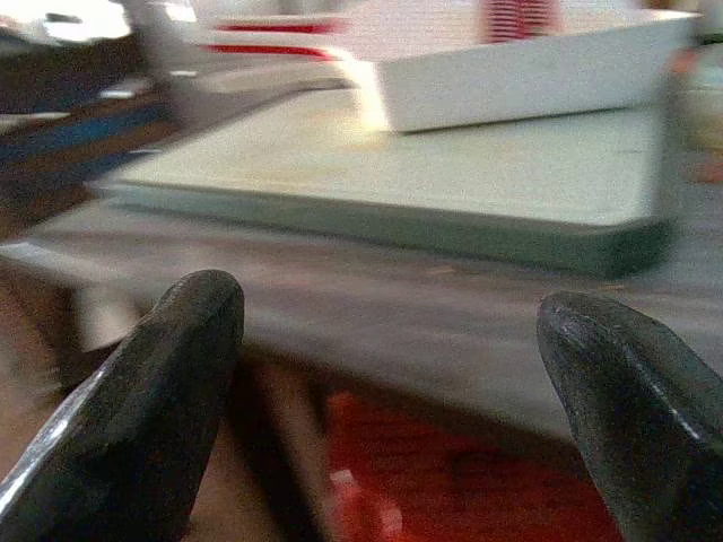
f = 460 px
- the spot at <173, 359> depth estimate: 3 in
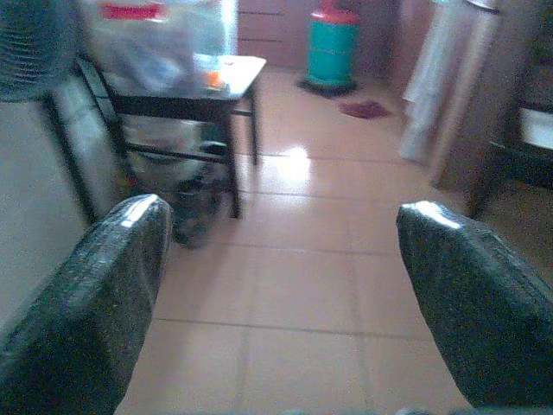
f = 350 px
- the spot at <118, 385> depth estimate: 3 in
